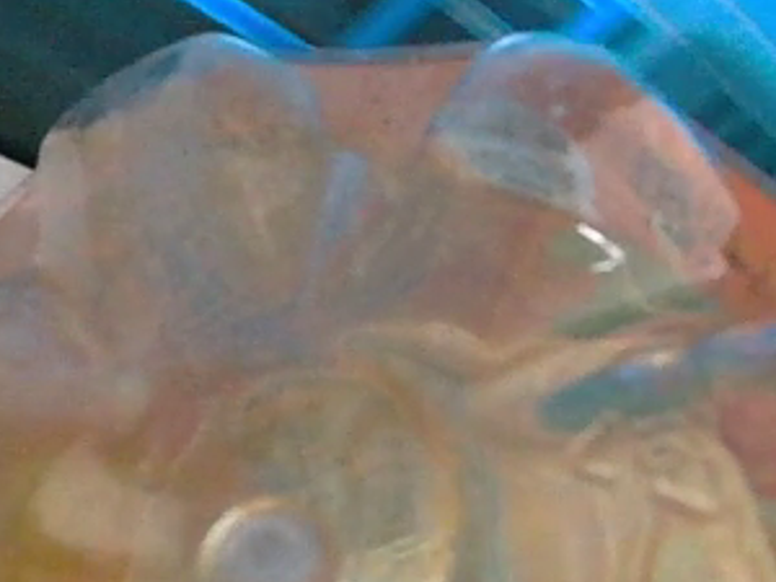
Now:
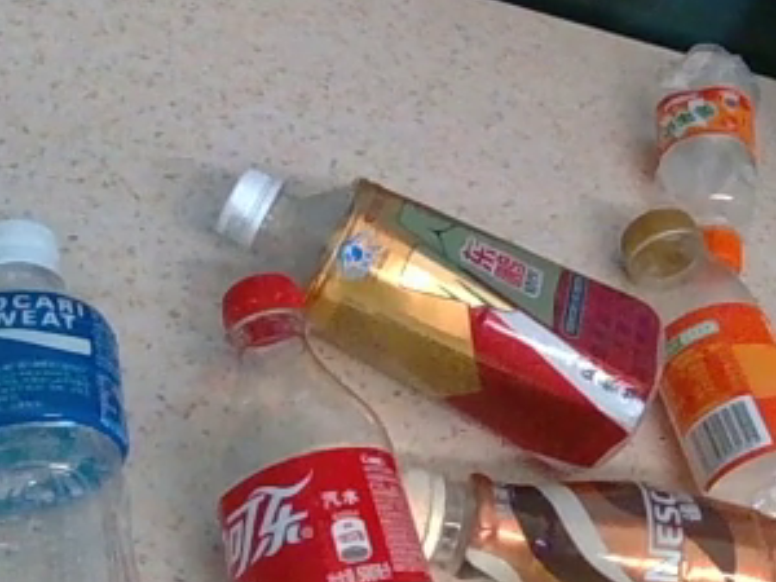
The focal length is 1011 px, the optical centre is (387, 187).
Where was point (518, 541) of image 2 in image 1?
out of view
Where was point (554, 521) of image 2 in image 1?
out of view
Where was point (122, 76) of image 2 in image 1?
out of view
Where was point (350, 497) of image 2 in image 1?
out of view
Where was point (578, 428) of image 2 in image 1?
out of view
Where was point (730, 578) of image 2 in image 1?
out of view
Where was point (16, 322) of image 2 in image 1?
out of view
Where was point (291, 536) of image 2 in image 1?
out of view
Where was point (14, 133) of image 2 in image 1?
out of view
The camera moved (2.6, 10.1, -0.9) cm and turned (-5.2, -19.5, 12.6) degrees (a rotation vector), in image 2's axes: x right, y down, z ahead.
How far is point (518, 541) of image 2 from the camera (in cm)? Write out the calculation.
Match in image 1: out of view, so can't triangulate
Depth ≈ 35.0 cm
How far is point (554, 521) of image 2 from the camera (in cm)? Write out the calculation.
Match in image 1: out of view, so can't triangulate
Depth ≈ 35.4 cm
